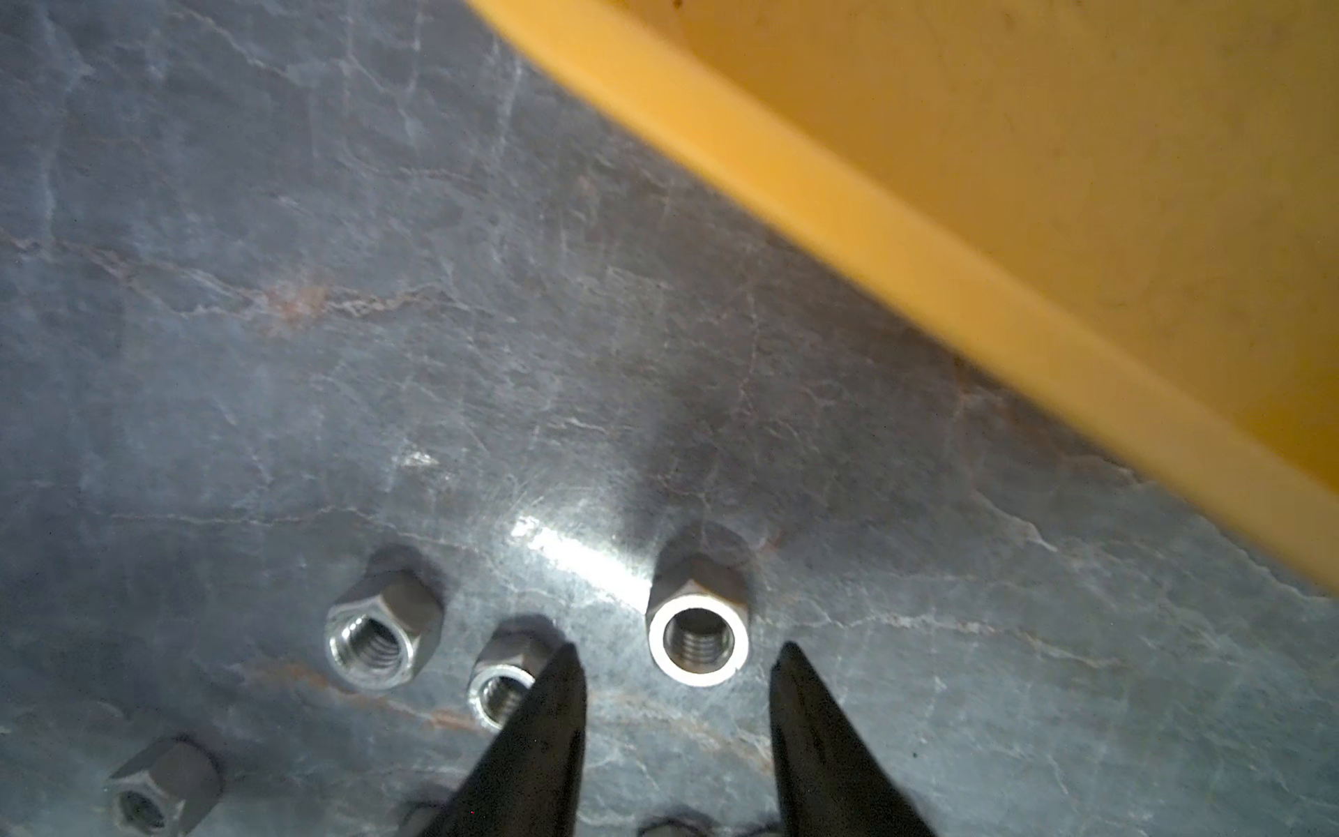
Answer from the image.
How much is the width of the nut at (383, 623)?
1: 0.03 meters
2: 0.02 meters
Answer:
1
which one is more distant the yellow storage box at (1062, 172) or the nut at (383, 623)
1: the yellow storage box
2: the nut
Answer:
2
